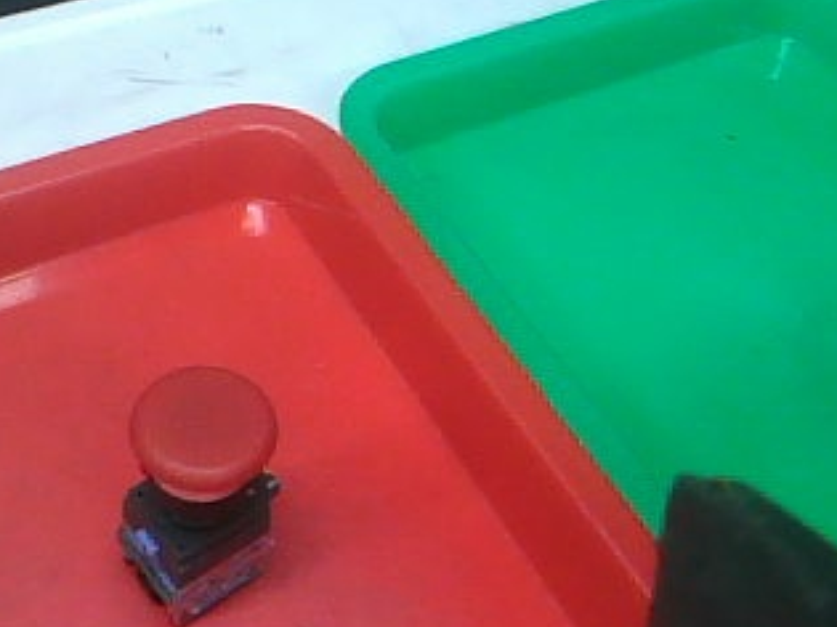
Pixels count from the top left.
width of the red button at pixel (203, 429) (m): 0.04
